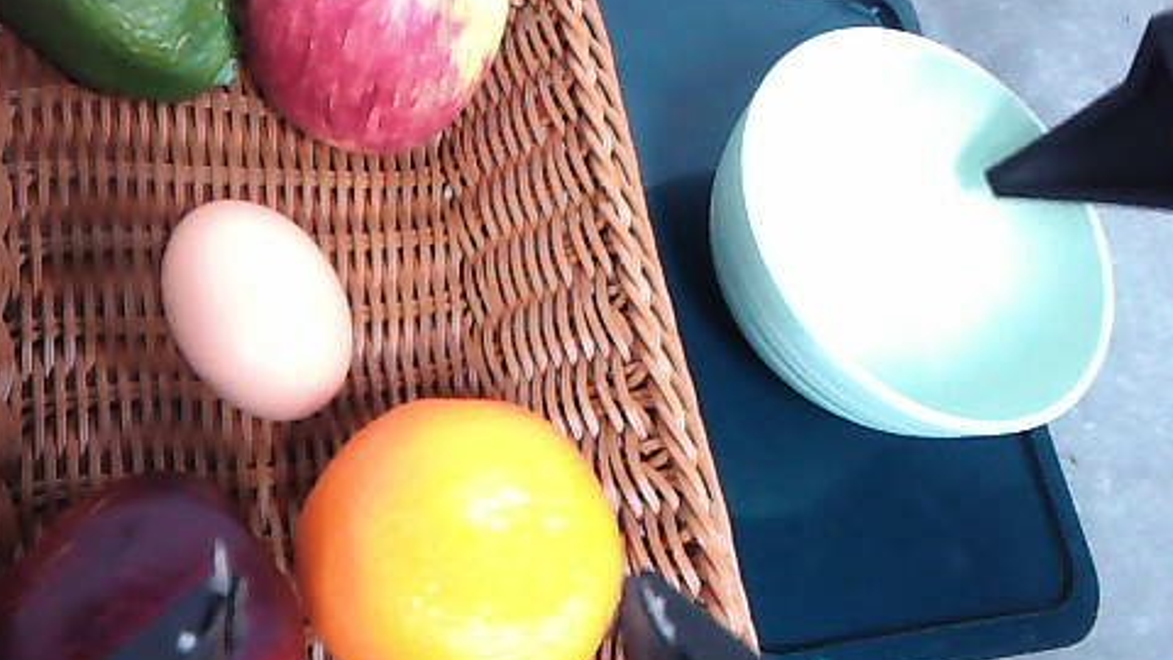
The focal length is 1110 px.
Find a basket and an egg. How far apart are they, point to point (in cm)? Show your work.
Basket: at (8, 372), depth ≈ 27.9 cm
Egg: at (257, 316), depth ≈ 26.9 cm
Difference across the image ≈ 6.5 cm
Depth difference = 27.9 - 26.9 = 1.0 cm
Straight-line distance = √(difference across the image² + depth difference²) = √(6.5² + 1.0²) = 6.6 cm
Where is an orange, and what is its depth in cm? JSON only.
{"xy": [458, 551], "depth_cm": 24.5}
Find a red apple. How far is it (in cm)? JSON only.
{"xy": [377, 6], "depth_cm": 27.9}
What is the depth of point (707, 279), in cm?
38.6
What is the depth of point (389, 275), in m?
0.33
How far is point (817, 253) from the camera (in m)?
0.39
